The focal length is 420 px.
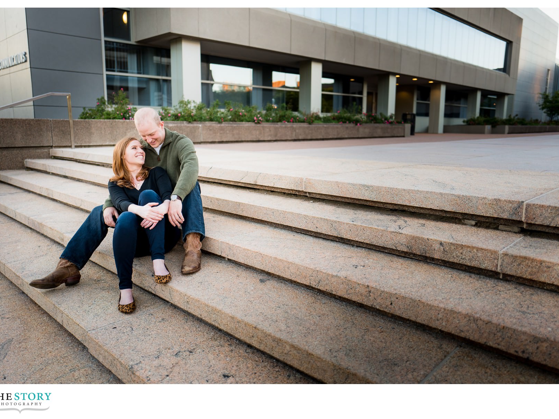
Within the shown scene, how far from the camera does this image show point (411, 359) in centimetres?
215

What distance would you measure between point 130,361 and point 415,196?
7.88 feet

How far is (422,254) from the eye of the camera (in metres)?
2.89

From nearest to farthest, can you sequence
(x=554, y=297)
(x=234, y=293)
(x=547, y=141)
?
(x=554, y=297), (x=234, y=293), (x=547, y=141)

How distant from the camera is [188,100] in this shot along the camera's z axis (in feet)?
49.3

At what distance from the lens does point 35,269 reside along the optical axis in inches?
156

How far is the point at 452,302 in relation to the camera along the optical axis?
7.60ft

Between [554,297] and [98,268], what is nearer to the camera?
[554,297]

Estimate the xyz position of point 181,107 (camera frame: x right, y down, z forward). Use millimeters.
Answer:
(-3306, -3421, 14056)

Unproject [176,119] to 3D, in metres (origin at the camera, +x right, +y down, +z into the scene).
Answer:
(-3.24, -2.81, 13.12)

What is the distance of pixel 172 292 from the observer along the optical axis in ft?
10.2

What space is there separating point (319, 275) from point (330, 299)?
17cm

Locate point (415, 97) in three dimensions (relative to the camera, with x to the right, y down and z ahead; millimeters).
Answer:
(9875, -8124, 30492)

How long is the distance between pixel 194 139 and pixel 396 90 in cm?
2321

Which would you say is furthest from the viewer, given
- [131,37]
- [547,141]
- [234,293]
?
[131,37]

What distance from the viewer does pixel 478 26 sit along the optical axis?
29807 millimetres

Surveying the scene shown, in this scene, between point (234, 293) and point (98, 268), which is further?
point (98, 268)

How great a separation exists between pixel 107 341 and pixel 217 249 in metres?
1.17

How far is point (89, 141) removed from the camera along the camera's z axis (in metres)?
9.75

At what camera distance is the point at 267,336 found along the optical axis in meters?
2.46

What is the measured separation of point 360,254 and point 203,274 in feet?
4.01

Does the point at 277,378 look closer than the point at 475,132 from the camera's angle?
Yes

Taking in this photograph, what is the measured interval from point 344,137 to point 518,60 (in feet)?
89.7
